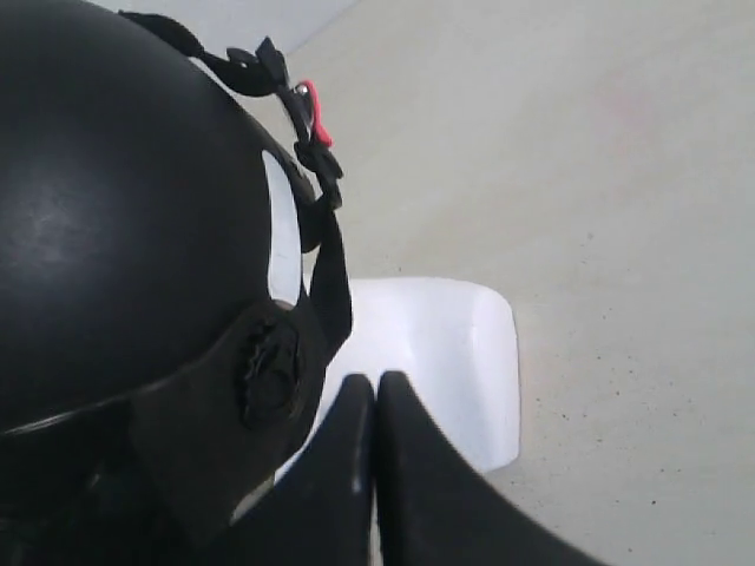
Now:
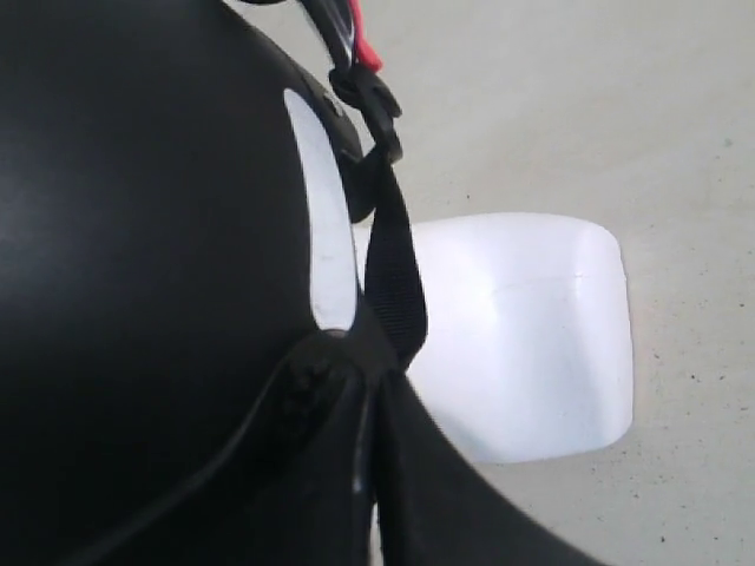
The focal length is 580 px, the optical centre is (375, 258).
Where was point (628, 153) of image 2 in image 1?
[521, 239]
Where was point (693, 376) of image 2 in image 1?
[563, 415]
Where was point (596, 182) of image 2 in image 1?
[497, 260]
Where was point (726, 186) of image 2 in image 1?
[588, 267]
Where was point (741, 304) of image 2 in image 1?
[598, 357]
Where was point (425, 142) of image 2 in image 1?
[366, 222]
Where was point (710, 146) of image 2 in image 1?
[578, 237]
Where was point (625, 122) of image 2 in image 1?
[520, 215]
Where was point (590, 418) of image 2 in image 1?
[481, 443]
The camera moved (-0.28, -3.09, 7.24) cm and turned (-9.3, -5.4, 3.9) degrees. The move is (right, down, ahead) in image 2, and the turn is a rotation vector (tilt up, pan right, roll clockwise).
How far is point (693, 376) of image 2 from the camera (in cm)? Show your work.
In image 1: (563, 415)
Lens distortion: small
With the camera's turn undone = (563, 415) rotated by (9.3, 5.4, -3.9) degrees = (626, 306)
Parallax in y = 306 - 376 = -70 px
Pixels from centre = 306 - 258 = 48 px
Depth = (focal length × move down - pixels from centre × move ahead) / parallax = (580 × (-3.09) - 48 × 7.24) / (-70) = (-1792.2 - 347.52) / (-70) = -2139.72 / (-70) = 30.6 cm
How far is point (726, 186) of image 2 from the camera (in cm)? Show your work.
In image 1: (588, 267)
Lens distortion: small
With the camera's turn undone = (588, 267) rotated by (9.3, 5.4, -3.9) degrees = (653, 153)
Parallax in x = 653 - 726 = -73 px
Pixels from centre = 653 - 375 = 278 px
Depth = (focal length × move right - pixels from centre × move ahead) / parallax = (580 × (-0.28) - 278 × 7.24) / (-73) = (-162.4 - 2012.72) / (-73) = -2175.12 / (-73) = 29.8 cm
